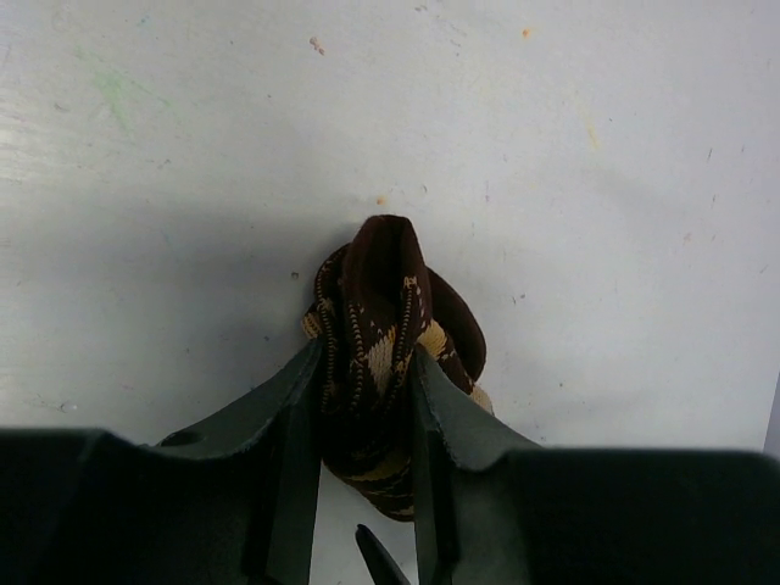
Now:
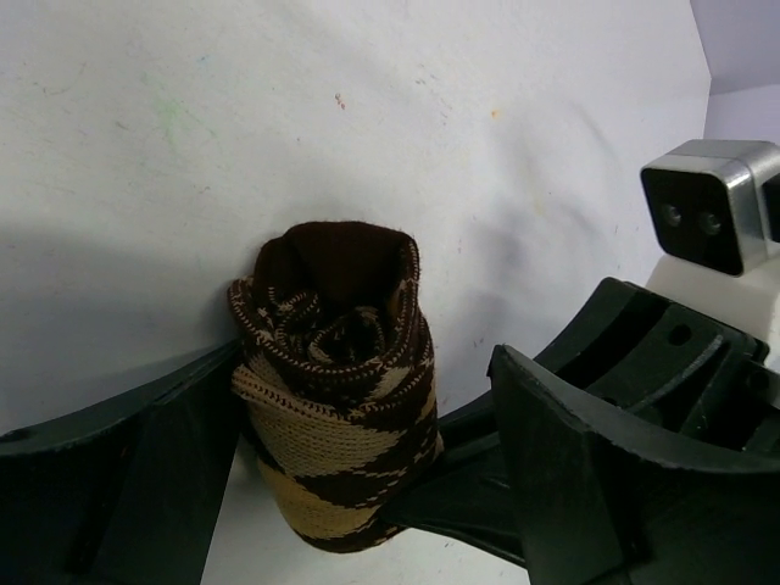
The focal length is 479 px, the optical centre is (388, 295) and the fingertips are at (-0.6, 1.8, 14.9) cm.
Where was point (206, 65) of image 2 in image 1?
[148, 27]
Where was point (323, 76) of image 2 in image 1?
[292, 19]
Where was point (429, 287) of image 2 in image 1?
[450, 242]
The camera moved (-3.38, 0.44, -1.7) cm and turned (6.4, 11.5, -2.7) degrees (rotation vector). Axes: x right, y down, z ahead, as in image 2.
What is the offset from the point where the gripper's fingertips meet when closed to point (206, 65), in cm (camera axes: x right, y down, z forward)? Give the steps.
Same point in image 1: (148, 27)
Lens distortion: small
Without the rotation = (148, 27) rotated by (-6.4, -11.5, 2.7) degrees = (46, 51)
Shift in x = 46 - 206 = -160 px
Pixels from centre = 46 - 388 = -342 px
Depth = (focal length · move right - pixels from centre · move ahead) / shift = (479 · (-3.38) - (-342) · (-1.7)) / (-160) = (-1619.02 - 581.4) / (-160) = -2200.42 / (-160) = 13.8 cm
Right of the camera = (x - centre x) · depth / focal length = (206 - 388) · 13.8 / 479 = -5.2 cm
Down from the camera = (y - centre y) · depth / focal length = (65 - 295) · 13.8 / 479 = -6.6 cm
Offset = (right, down, depth) - fingertips = (-5.2, -6.6, 13.8) - (-0.6, 1.8, 14.9) = (-4.6, -8.4, -1.1) cm
Between the fingers? no
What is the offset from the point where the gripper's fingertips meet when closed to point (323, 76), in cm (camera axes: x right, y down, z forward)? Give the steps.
Same point in image 1: (292, 19)
Lens distortion: small
Without the rotation = (292, 19) rotated by (-6.4, -11.5, 2.7) degrees = (207, 66)
Shift in x = 207 - 323 = -116 px
Pixels from centre = 207 - 388 = -181 px
Depth = (focal length · move right - pixels from centre · move ahead) / shift = (479 · (-3.38) - (-181) · (-1.7)) / (-116) = (-1619.02 - 307.7) / (-116) = -1926.72 / (-116) = 16.6 cm
Right of the camera = (x - centre x) · depth / focal length = (323 - 388) · 16.6 / 479 = -2.3 cm
Down from the camera = (y - centre y) · depth / focal length = (76 - 295) · 16.6 / 479 = -7.6 cm
Offset = (right, down, depth) - fingertips = (-2.3, -7.6, 16.6) - (-0.6, 1.8, 14.9) = (-1.7, -9.4, 1.7) cm
Between the fingers? no
